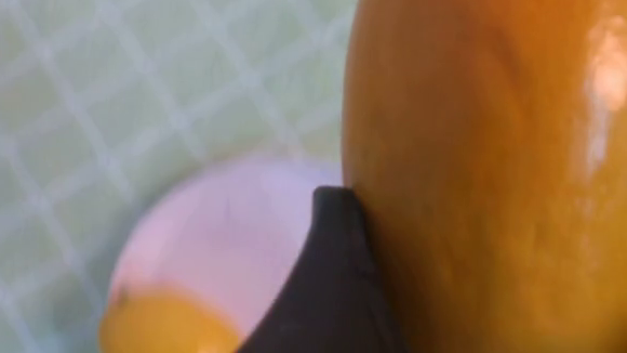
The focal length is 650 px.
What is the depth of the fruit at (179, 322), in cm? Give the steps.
Physical size ≈ 6.2 cm
Edge pixels: (102, 322), (227, 322)
Apparent size = 227 - 102 = 125 px
Distance = focal length * physical size / apparent size = 650 * 6.2 / 125 = 32.2 cm
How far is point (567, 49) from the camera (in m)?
0.080
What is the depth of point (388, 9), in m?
0.098
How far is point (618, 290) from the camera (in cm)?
8.2
